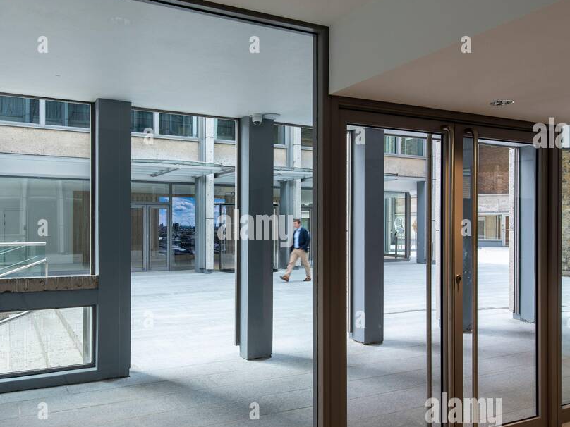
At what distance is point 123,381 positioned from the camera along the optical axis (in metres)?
3.28

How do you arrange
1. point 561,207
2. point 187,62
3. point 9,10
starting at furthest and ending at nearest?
point 561,207 → point 187,62 → point 9,10

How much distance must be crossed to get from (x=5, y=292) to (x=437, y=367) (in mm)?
2983

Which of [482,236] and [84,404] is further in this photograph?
[482,236]

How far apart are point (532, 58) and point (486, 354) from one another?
7.46ft

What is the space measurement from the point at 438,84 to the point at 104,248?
2.20m

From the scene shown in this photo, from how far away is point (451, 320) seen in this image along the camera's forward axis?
3873 millimetres

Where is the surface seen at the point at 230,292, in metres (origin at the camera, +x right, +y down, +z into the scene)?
(-0.37, 0.53, 3.60)

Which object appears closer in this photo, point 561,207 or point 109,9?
point 109,9

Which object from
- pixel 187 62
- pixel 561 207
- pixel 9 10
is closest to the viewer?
pixel 9 10

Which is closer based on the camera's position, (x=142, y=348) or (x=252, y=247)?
(x=142, y=348)

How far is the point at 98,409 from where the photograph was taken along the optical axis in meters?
3.22

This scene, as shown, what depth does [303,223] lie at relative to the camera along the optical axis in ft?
11.7

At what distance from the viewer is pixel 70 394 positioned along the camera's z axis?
3.25 metres

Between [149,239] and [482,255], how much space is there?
247 centimetres

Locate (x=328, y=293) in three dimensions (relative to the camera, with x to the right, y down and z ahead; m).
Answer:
(0.26, 0.49, 3.32)

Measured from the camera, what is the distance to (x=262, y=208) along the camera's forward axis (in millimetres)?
3681

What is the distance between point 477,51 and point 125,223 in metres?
2.12

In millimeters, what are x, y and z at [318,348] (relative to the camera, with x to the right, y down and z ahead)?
(204, 831, 3315)

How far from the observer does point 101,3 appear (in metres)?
3.06

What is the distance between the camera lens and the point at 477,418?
392cm

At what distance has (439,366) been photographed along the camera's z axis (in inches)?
152

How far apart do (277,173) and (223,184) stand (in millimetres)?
366
